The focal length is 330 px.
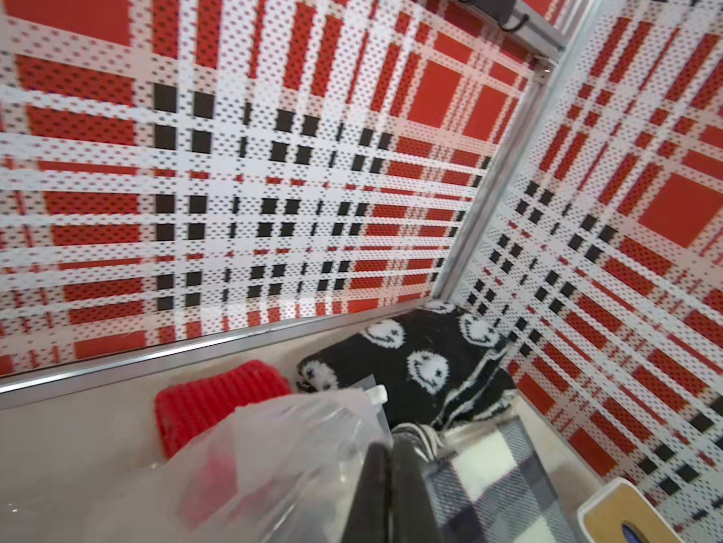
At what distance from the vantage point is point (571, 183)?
0.516 m

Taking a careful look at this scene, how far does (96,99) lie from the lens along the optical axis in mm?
288

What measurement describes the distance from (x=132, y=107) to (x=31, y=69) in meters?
0.059

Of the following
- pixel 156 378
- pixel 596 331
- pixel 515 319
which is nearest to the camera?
pixel 156 378

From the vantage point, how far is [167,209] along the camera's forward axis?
371mm

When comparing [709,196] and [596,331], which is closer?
[709,196]

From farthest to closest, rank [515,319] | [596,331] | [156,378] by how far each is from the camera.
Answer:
[515,319], [596,331], [156,378]

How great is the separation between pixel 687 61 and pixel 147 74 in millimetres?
609

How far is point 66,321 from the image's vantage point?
0.392 m

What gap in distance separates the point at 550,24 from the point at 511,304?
42.0cm

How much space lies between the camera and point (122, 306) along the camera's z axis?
0.414 metres

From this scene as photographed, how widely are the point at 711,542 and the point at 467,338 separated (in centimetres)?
40.8

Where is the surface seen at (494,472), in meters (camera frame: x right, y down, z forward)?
(0.134, 0.188, 0.323)

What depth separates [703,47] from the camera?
1.242 feet

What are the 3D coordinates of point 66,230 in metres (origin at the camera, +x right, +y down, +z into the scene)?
(-0.277, -0.036, 0.337)

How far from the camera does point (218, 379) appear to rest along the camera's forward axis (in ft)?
1.202

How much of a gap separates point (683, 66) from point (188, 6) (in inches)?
22.30

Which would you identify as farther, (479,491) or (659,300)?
(659,300)

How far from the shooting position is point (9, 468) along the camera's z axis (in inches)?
11.95

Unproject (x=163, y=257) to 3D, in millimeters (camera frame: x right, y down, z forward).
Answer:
(-227, -15, 403)

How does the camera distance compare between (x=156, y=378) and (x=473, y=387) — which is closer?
(x=156, y=378)

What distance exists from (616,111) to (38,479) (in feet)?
2.508

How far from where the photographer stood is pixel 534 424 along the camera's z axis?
49.7 cm
